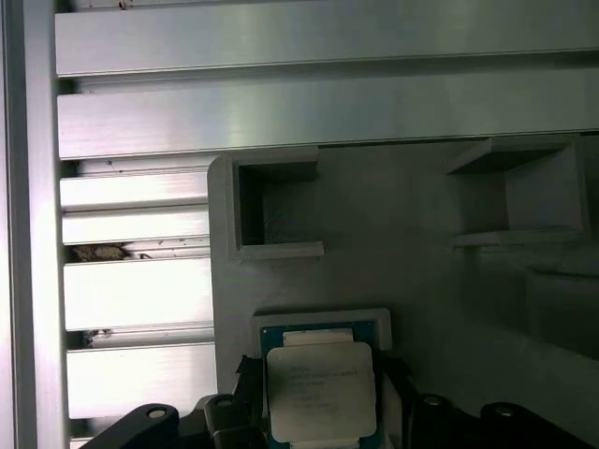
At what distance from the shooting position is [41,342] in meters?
0.169

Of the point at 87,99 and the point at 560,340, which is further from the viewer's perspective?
the point at 87,99

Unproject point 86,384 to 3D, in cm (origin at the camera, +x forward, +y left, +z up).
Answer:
(16.8, 9.8, -7.2)

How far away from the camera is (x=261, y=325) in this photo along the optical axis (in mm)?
152

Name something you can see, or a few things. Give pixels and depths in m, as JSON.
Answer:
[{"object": "open-sided pocket", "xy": [276, 248], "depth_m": 0.130}, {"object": "shallow pale nest", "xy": [322, 320], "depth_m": 0.153}]

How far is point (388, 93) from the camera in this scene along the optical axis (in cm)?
17.5

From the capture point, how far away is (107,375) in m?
0.169

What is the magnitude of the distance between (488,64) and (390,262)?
108 millimetres

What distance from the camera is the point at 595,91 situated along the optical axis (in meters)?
0.176

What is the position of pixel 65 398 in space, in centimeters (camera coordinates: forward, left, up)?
(16.8, 10.7, -7.8)

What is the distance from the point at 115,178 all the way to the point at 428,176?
145mm

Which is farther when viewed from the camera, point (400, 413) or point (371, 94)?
point (371, 94)

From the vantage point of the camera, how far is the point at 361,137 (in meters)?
0.173

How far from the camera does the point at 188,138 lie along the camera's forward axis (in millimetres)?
173

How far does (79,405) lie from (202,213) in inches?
4.12

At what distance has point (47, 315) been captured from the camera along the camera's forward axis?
17.0 centimetres

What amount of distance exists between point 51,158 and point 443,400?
0.191 meters

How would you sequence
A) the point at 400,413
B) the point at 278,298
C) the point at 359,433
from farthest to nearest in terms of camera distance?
the point at 278,298, the point at 359,433, the point at 400,413
